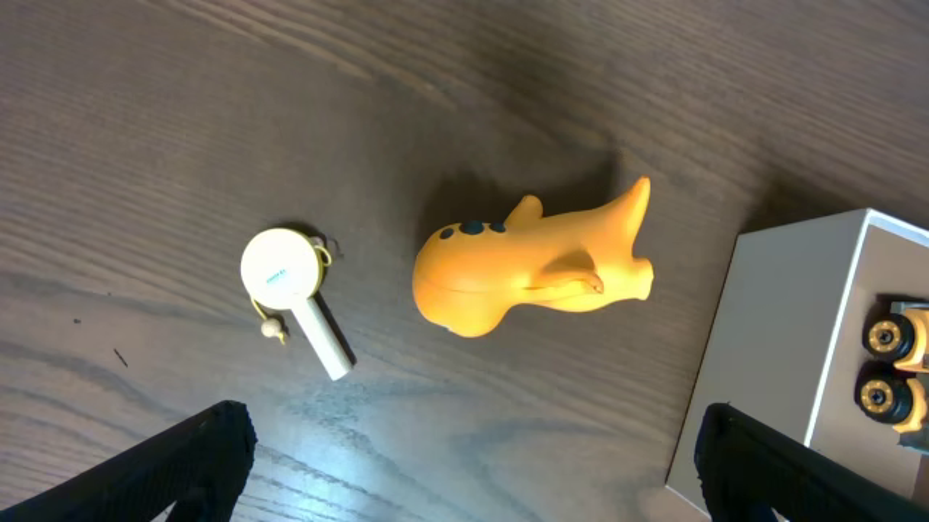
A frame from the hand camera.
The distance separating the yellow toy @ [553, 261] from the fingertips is 6.8 inches.
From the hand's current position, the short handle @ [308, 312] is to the left.
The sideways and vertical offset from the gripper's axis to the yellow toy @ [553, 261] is 1.8 inches to the right and 1.6 inches down.
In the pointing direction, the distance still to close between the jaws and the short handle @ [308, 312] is 7.0 inches.
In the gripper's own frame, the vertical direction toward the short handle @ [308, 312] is down.
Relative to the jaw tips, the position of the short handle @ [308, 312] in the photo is higher.
